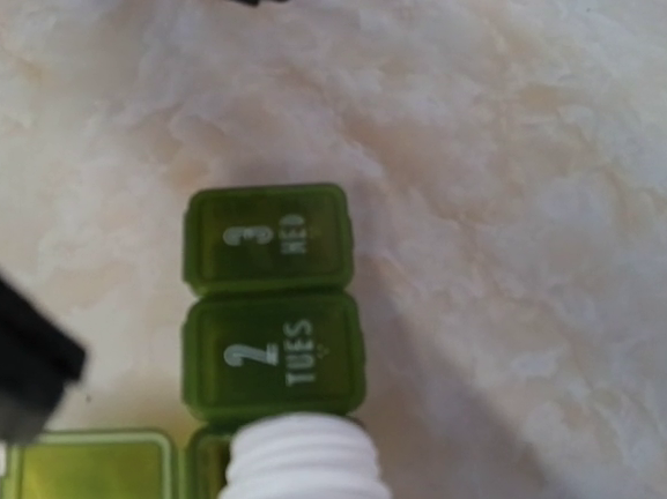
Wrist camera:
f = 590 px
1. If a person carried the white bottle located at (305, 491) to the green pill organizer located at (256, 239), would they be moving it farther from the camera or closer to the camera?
farther
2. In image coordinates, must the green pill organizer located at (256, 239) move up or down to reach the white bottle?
down
